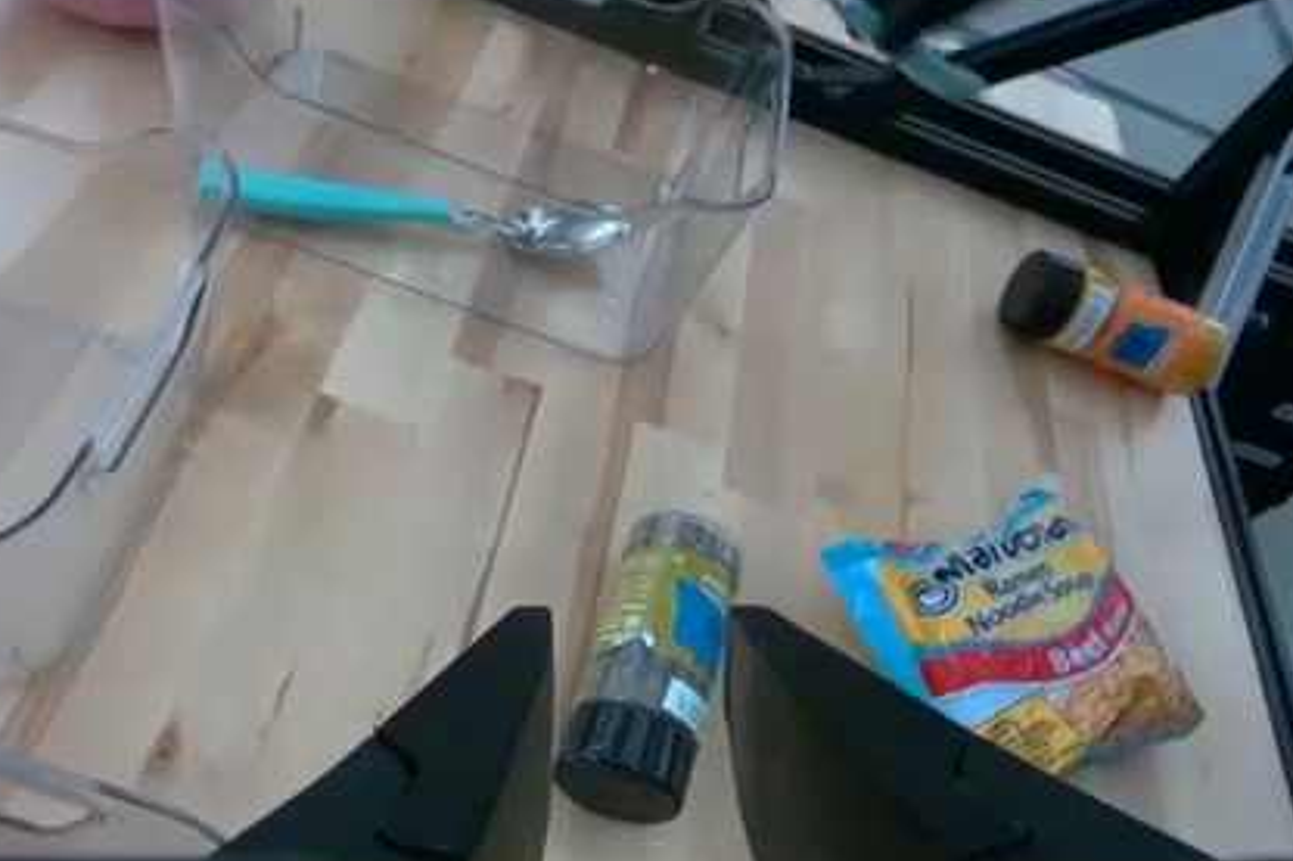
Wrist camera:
> Were the wrist camera rolled upside down about its lens axis, would the spice bottle seen at (1117, 324) show up to the right or left of the teal handle?
A. left B. right
A
> Is the left half of the image free of the spice bottle seen at (1117, 324)?
A. yes B. no
A
> Drag the teal handle horizontally toward the nearest side edge of the frame. Which of its sides is at the back, left or right?
A. right B. left
A
